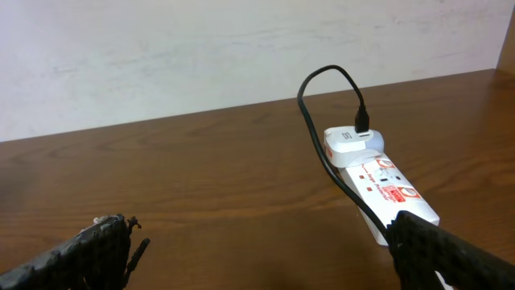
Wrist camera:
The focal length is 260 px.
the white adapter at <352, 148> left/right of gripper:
right
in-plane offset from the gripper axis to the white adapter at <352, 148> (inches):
4.7 to the right, then 2.7 down
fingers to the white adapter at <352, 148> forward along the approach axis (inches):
8.8
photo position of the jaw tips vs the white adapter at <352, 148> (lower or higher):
lower
